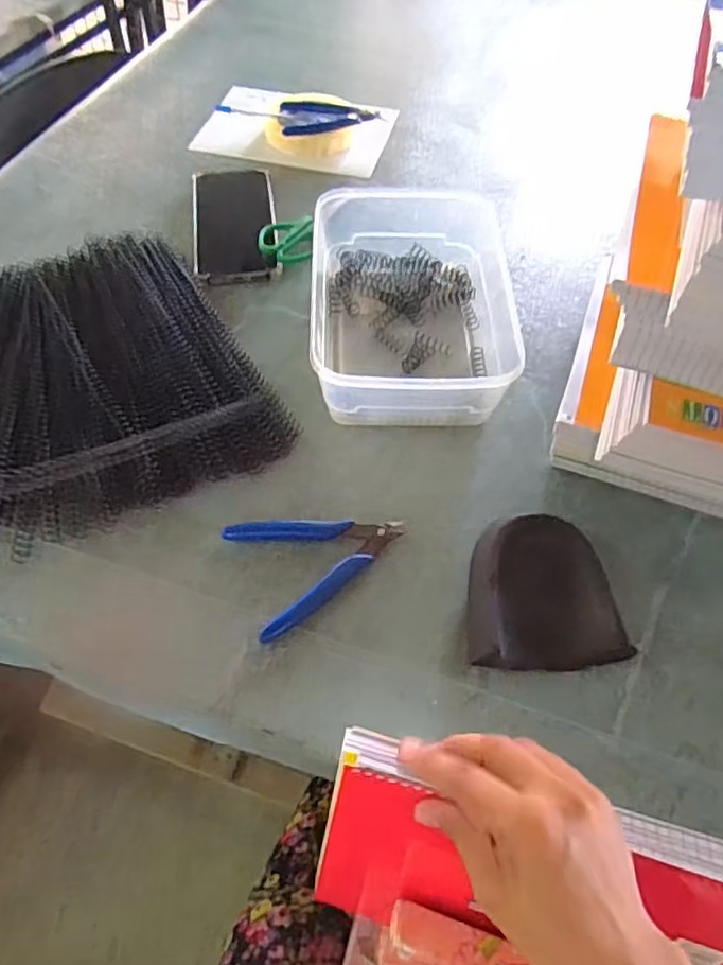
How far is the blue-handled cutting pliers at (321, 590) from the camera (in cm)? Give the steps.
Edge pixels: (221, 534), (402, 534)
Physical size across the line of sight: about 12.4 cm
Apparent size = 402 - 221 = 181 px
Focal length: about 640 px
Depth = focal length * physical size / apparent size = 640 * 12.4 / 181 = 43.8 cm
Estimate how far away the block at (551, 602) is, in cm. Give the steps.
Edge pixels: (466, 649), (637, 649)
Physical size across the line of sight: about 10.9 cm
Apparent size = 637 - 466 = 171 px
Depth = focal length * physical size / apparent size = 640 * 10.9 / 171 = 40.8 cm
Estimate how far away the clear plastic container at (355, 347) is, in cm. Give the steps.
Edge pixels: (416, 189), (416, 427)
Physical size across the line of sight: about 19.9 cm
Apparent size = 427 - 189 = 238 px
Depth = focal length * physical size / apparent size = 640 * 19.9 / 238 = 53.5 cm
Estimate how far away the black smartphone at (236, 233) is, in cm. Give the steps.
Edge pixels: (232, 170), (232, 283)
Physical size across the line of sight: about 11.2 cm
Apparent size = 283 - 170 = 113 px
Depth = focal length * physical size / apparent size = 640 * 11.2 / 113 = 63.4 cm
